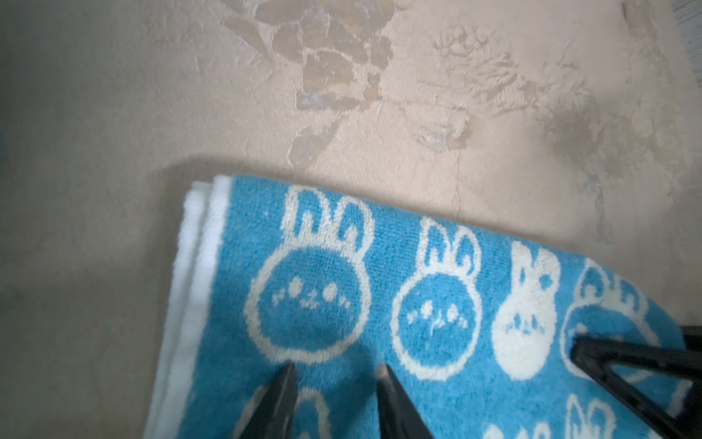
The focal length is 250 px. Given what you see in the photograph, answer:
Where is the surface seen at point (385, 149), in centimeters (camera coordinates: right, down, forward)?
(2.6, -3.1, 13.2)

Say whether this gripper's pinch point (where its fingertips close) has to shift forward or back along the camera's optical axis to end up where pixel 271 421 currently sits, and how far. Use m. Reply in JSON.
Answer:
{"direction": "back", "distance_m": 0.030}

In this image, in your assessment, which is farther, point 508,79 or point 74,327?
point 508,79

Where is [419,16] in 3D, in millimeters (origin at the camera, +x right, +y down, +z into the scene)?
(52, -114, 153)

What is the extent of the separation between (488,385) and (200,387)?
0.420 feet

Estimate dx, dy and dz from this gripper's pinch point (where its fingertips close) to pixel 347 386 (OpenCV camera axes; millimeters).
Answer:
(5, 13, 3)

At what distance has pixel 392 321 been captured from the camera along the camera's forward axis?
10.4cm

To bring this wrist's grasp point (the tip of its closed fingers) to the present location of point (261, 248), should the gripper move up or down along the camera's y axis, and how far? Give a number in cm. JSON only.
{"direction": "up", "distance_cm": 3.9}

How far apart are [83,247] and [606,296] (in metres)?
0.265

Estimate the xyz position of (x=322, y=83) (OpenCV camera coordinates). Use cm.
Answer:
(-0.7, -6.0, 12.4)

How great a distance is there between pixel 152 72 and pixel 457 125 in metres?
0.159

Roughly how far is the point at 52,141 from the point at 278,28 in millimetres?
98

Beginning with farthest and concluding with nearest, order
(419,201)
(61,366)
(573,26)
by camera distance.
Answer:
1. (573,26)
2. (419,201)
3. (61,366)

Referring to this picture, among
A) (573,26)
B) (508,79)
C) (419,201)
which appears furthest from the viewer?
(573,26)

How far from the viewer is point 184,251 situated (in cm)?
8.5

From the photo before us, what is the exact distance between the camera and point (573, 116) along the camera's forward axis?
7.95 inches

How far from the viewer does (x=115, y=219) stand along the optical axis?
0.289 ft

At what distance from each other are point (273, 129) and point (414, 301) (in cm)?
9.5

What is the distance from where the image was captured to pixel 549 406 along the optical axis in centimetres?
13.5

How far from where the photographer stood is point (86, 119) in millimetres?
88

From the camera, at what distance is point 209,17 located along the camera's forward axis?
10.8 cm

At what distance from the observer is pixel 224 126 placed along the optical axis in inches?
4.13

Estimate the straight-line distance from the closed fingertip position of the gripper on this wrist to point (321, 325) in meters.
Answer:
0.011

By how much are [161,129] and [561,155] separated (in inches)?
10.19

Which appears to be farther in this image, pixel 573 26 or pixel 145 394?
pixel 573 26

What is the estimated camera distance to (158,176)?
0.094 metres

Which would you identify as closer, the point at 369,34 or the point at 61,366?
the point at 61,366
